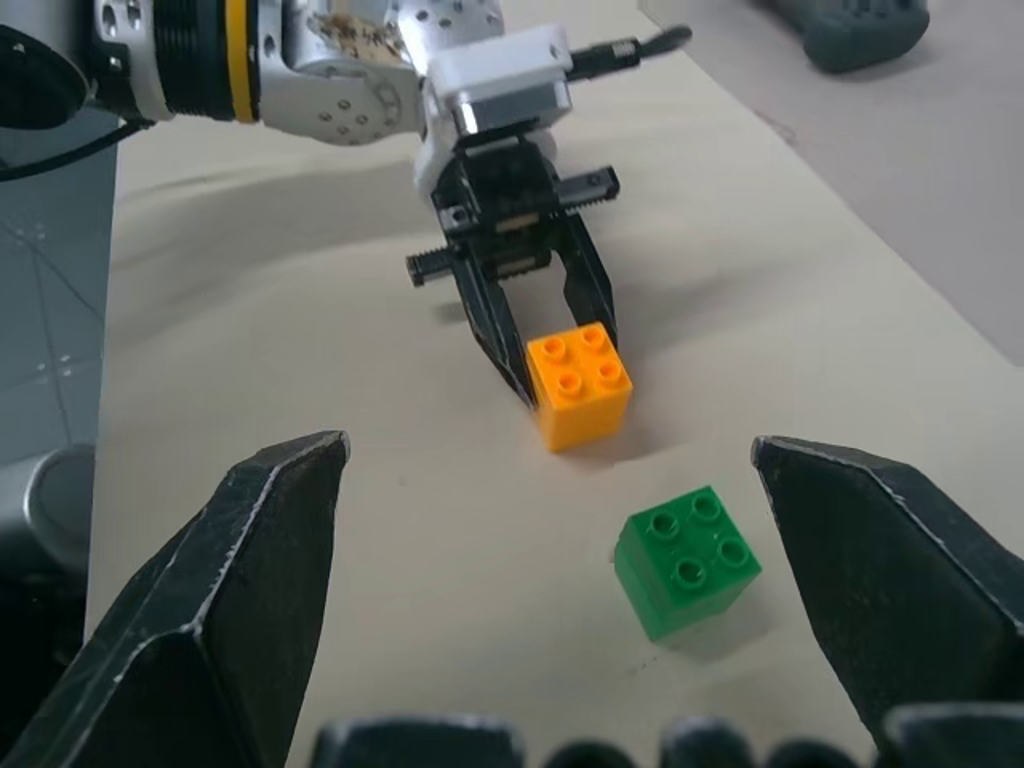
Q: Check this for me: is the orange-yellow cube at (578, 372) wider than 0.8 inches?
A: Yes
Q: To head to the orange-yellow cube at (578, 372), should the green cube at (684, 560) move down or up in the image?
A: Up
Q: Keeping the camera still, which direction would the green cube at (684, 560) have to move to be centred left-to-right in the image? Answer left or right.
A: Left
